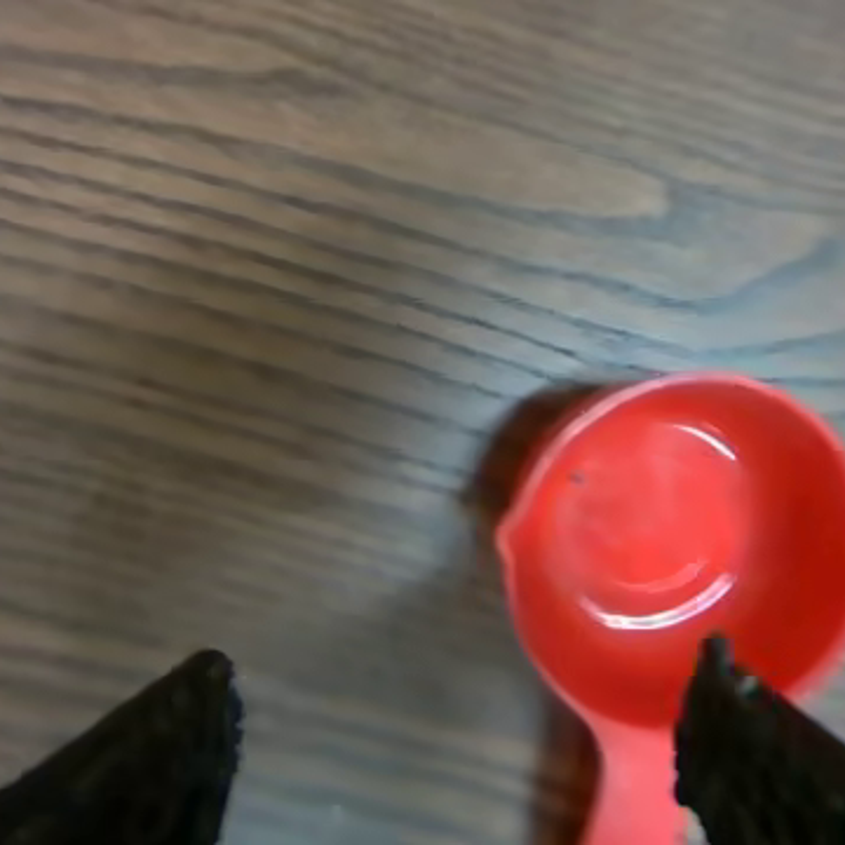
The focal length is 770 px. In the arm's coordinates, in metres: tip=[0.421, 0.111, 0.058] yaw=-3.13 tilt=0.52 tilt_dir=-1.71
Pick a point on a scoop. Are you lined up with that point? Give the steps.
Scoop: pixel (684, 529)
Going straight down, the gripper lands at: (445, 604)
Offset right in the picture ≈ 0.046 m
Offset up in the picture ≈ 0.016 m
Picture right, in the arm's axes = (cos(yaw), sin(yaw)) = (cos(-3.13), sin(-3.13)) = (-1.000, -0.012)
Picture up, in the arm's axes = (-sin(yaw), cos(yaw)) = (0.012, -1.000)
Move = offset right × picture right + offset up × picture up = 0.046 × (-1.000, -0.012) + 0.016 × (0.012, -1.000) = (-0.046, -0.017) m
Target = tip + move = (0.421, 0.111) + (-0.046, -0.017) = (0.375, 0.094) m
Length of the move = √((-0.046)² + (-0.017)²) = 0.049 m
Lined up (within 0.02 m)? 0.049 ≥ 0.02, so no
